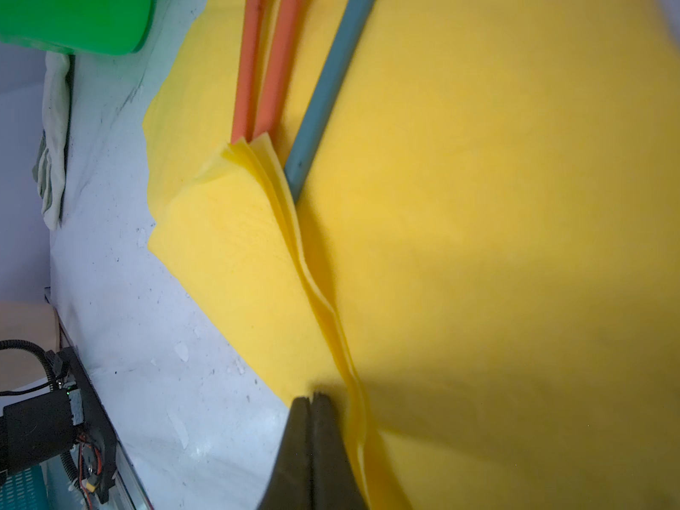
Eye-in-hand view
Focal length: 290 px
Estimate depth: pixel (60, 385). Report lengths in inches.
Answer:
~11.9 inches.
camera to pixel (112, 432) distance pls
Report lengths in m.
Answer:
~0.249 meters.
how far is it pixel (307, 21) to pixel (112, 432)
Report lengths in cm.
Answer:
~34.2 centimeters.
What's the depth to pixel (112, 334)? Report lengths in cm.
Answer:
~23.6 centimeters.
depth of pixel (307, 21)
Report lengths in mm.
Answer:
~88 millimeters.
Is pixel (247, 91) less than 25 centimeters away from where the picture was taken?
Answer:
Yep.
